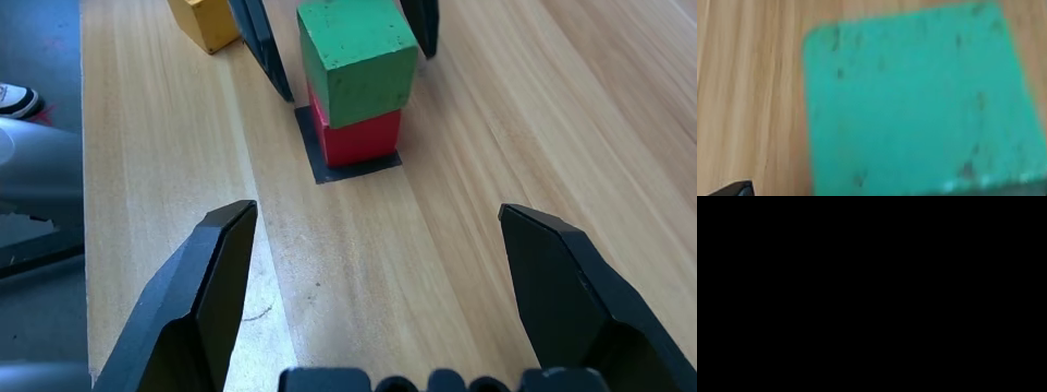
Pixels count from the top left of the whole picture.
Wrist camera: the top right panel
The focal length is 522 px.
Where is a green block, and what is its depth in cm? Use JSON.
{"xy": [921, 121], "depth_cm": 9.0}
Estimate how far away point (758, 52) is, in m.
0.205
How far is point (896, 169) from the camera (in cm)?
8.7
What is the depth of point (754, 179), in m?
0.179
